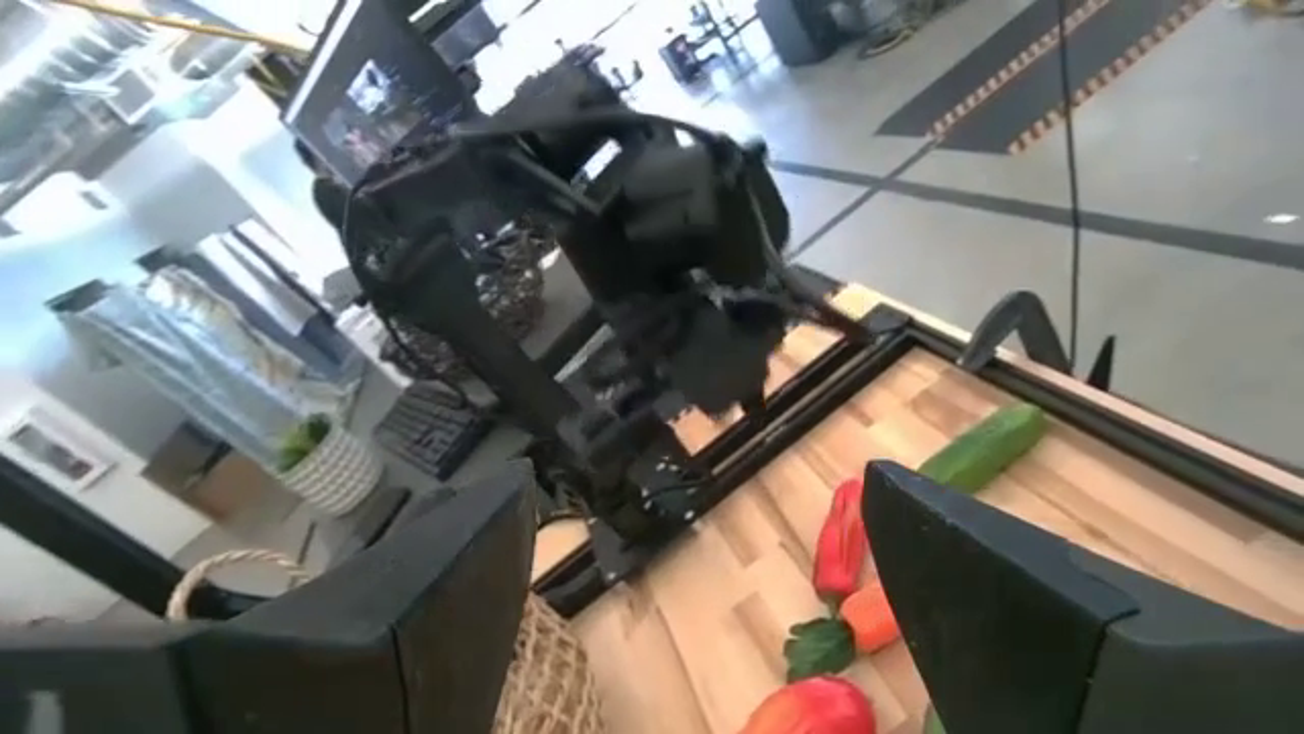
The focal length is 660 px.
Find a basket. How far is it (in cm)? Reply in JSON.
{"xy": [333, 478], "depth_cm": 116.1}
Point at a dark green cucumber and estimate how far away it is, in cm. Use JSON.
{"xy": [989, 447], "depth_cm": 53.8}
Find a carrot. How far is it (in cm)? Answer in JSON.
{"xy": [866, 610], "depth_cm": 49.0}
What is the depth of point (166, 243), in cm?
459.4
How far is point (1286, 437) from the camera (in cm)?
123.4
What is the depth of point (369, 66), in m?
0.941
